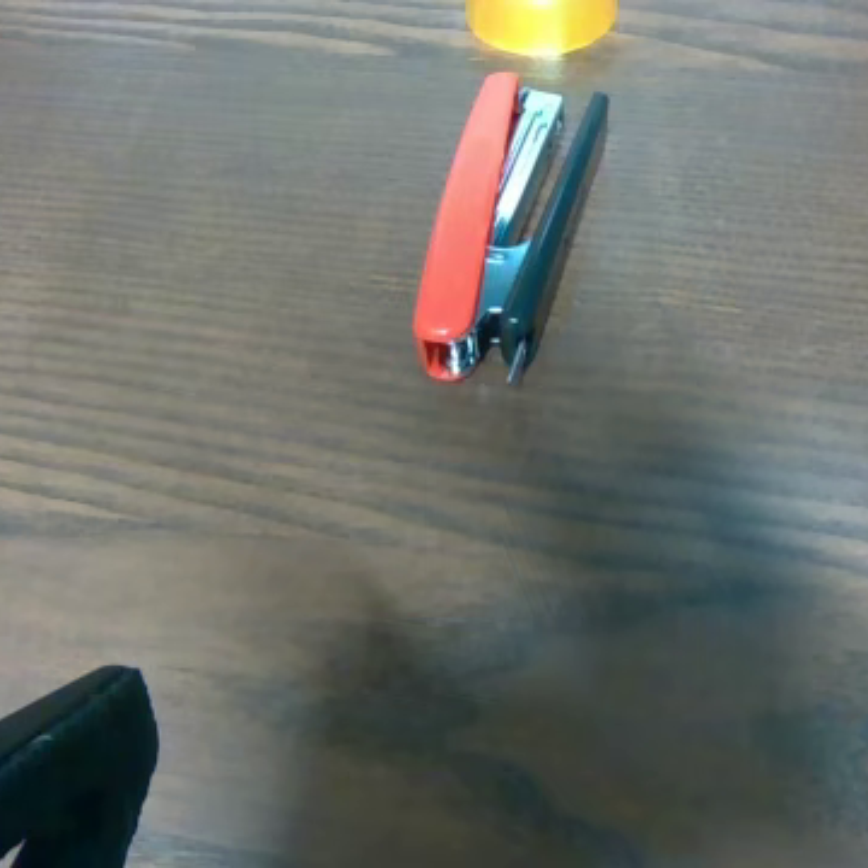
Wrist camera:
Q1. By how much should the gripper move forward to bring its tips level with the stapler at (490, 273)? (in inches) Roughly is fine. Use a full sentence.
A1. The forward distance from the fingertips along the gripper's pointing direction to the stapler at (490, 273) is 5 inches.

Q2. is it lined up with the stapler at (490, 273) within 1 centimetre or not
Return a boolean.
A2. False

